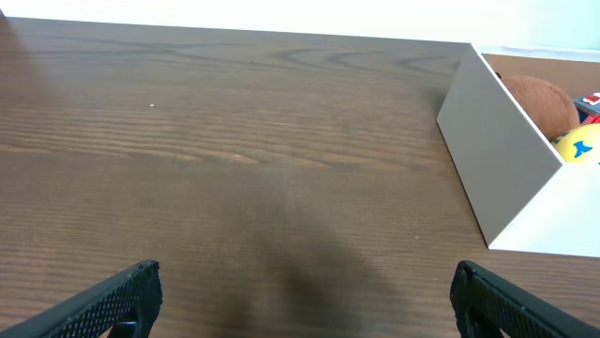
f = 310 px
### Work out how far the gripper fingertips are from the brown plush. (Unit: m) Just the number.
0.286

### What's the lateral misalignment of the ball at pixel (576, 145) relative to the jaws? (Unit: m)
right: 0.200

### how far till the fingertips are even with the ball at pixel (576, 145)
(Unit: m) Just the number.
0.135

